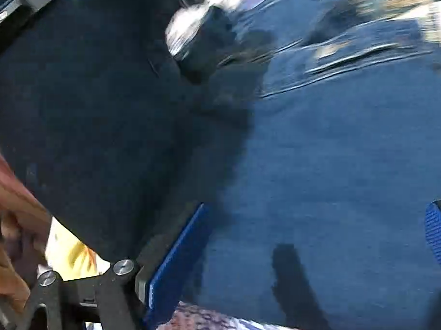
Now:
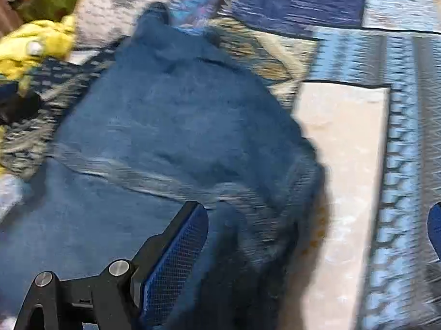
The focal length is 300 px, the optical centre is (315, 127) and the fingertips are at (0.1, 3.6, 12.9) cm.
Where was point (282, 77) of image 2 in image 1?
[410, 4]
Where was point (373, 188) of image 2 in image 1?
out of view
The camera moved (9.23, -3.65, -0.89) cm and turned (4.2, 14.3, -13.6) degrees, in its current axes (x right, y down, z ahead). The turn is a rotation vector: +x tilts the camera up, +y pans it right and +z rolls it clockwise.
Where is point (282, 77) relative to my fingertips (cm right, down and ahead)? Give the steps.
Same point in image 1: (410, 4)
Lens distortion: too large to triangulate
Depth ≈ 33.5 cm
Right of the camera = (x − centre x) × depth ÷ focal length = (282 − 315) × 33.5 ÷ 300 = -3.7 cm
Down from the camera = (y − centre y) × depth ÷ focal length = (77 − 127) × 33.5 ÷ 300 = -5.6 cm
Offset = (right, down, depth) − fingertips = (-3.7, -5.6, 33.5) − (0.1, 3.6, 12.9) = (-3.8, -9.2, 20.6) cm
If I closed now, would that point be between the fingertips? no
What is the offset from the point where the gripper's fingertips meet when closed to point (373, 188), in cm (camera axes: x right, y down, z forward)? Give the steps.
Same point in image 1: out of view, so can't triangulate
Depth ≈ 22.5 cm
Right of the camera ≈ 4.5 cm
Down from the camera ≈ 4.8 cm
Offset = (right, down, depth) − fingertips = (4.5, 4.8, 22.5) − (0.1, 3.6, 12.9) = (4.4, 1.2, 9.6) cm
If I closed now, would that point be between the fingertips? no
